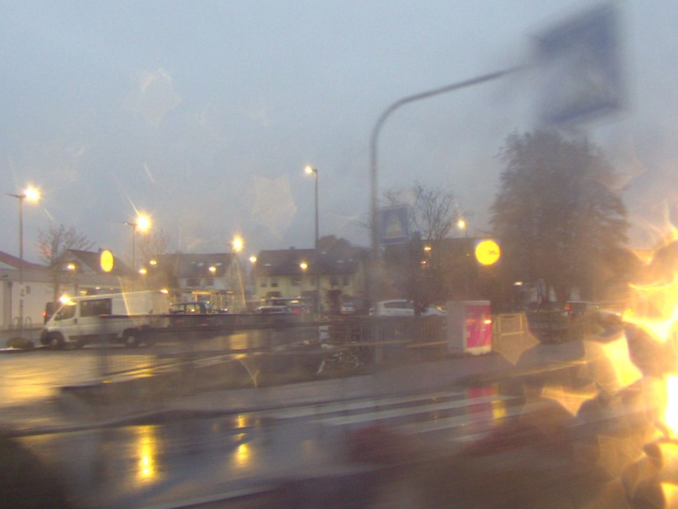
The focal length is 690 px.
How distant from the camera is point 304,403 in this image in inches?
395

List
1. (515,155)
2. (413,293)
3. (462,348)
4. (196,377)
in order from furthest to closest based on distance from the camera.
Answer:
1. (413,293)
2. (462,348)
3. (196,377)
4. (515,155)

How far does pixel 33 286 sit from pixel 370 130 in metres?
39.8

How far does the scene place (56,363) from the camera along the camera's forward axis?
16.3m

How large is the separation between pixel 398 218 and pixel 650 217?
10110 mm

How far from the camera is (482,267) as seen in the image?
53433 mm

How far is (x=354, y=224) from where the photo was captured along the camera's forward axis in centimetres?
1541

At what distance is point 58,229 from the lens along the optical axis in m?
31.0

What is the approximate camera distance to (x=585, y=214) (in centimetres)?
524

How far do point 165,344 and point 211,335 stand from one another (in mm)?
2326

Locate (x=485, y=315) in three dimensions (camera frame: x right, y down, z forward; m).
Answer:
(4.12, 1.67, 19.99)

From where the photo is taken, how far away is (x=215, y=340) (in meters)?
14.9

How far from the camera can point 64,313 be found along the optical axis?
27.9m

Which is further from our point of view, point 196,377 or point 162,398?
point 196,377

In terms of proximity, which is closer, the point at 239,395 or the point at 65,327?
the point at 239,395

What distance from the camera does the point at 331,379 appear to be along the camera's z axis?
1329cm

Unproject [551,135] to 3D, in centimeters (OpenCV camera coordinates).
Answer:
(159, -86, 541)

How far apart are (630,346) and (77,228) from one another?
29.2 m

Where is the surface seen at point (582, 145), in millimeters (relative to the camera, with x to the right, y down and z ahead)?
(1779, -763, 5295)

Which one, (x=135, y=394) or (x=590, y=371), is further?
(x=135, y=394)

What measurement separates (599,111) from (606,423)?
157 inches

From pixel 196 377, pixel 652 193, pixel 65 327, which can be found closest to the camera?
pixel 652 193

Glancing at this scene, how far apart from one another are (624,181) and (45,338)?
89.7ft
